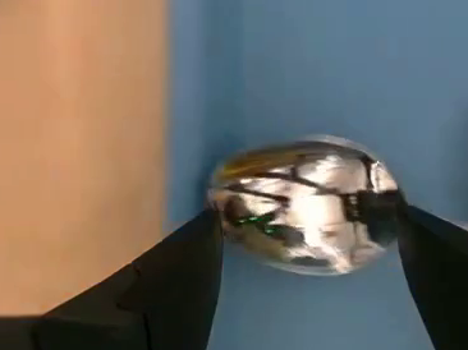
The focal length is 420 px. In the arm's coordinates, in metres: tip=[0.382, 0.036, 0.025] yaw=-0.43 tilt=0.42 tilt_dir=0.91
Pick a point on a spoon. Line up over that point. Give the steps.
Spoon: pixel (303, 205)
Spot straight below the gripper: (303, 219)
Error right in the image ≈ 0.000 m
Error up in the image ≈ 0.004 m
Image right, in the arm's axes = (cos(yaw), sin(yaw)) = (cos(-0.43), sin(-0.43)) = (0.909, -0.417)
Image up, in the arm's axes = (-sin(yaw), cos(yaw)) = (0.417, 0.909)
Move = error right * image right + error up * image up = 0.000 * (0.909, -0.417) + 0.004 * (0.417, 0.909) = (0.002, 0.004) m
New position = tip + move = (0.382, 0.036) + (0.002, 0.004) = (0.384, 0.040) m
Length of the move = sqrt(0.002^2 + 0.004^2) = 0.004 m
Lined up to begin with (within 0.02 m)? 0.004 < 0.02, so yes
